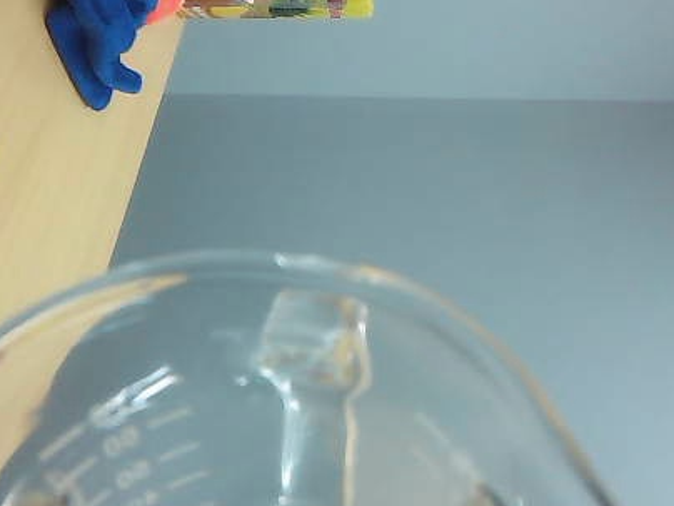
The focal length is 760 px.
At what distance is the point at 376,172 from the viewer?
87.03 inches

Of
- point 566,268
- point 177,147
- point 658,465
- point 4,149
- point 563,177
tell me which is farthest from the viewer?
point 177,147

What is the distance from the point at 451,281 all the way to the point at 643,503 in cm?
65.9

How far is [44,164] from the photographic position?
570mm

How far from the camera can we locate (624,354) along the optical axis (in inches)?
70.81

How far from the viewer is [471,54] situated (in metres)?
2.234

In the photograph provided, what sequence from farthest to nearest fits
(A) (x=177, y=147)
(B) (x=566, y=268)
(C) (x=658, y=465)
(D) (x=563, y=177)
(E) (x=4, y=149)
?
(A) (x=177, y=147)
(D) (x=563, y=177)
(B) (x=566, y=268)
(C) (x=658, y=465)
(E) (x=4, y=149)

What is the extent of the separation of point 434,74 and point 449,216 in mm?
499

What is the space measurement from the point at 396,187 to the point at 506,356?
0.617 metres

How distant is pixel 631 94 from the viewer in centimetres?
230.3

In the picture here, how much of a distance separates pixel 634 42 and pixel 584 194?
47.1 centimetres

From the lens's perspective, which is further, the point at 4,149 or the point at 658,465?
the point at 658,465

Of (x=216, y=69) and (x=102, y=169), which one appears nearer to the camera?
(x=102, y=169)

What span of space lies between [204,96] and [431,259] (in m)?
0.980

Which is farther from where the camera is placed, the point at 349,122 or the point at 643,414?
the point at 349,122

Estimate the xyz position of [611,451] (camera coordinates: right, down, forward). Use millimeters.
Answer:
(590, 426, 1661)

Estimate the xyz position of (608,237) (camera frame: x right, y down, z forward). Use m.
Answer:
(0.719, -0.040, 2.012)

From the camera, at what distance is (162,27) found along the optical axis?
0.827m

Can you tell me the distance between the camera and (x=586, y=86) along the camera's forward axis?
2294 millimetres

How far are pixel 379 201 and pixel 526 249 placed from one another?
42.6 cm

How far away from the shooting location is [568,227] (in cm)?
204.0

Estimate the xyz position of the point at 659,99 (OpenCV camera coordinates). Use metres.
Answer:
(0.991, -0.472, 2.308)

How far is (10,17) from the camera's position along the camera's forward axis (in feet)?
1.678
